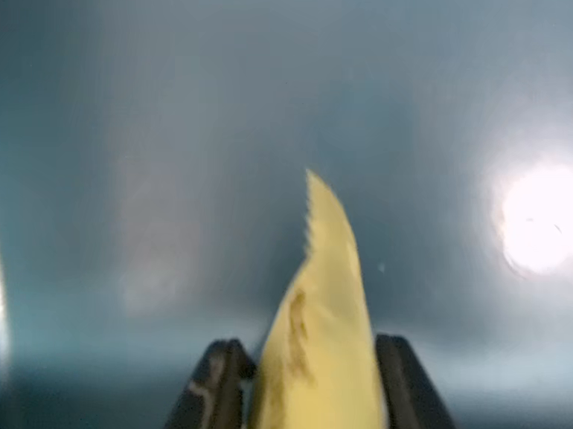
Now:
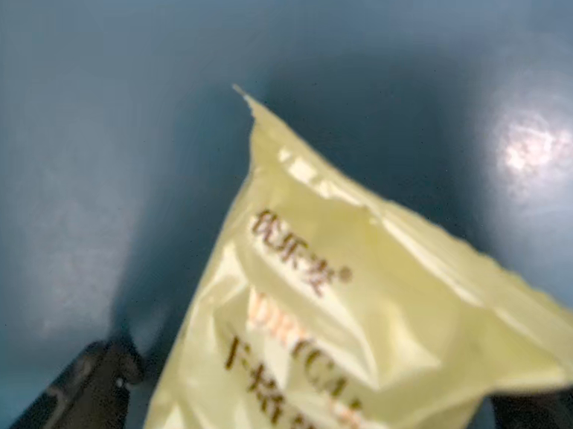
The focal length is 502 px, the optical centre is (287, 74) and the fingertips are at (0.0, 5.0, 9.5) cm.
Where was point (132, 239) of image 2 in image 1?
[217, 226]
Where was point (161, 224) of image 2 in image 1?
[249, 213]
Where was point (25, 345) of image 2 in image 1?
[126, 305]
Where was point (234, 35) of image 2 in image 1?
[325, 53]
